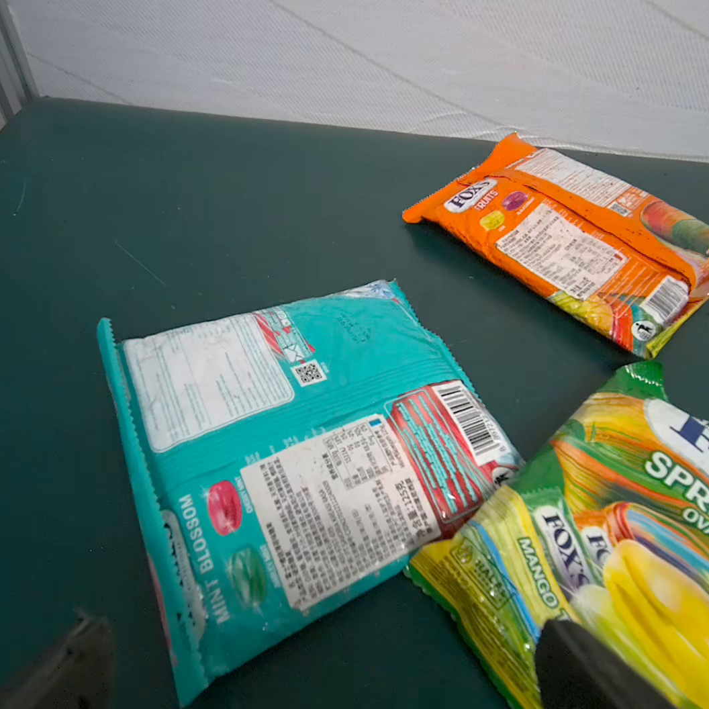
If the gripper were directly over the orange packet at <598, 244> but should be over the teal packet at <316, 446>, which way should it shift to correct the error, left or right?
left
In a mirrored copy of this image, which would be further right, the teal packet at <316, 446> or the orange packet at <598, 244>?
the teal packet
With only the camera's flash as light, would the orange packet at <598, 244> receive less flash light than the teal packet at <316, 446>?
yes
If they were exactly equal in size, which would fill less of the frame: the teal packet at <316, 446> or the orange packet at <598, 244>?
the orange packet
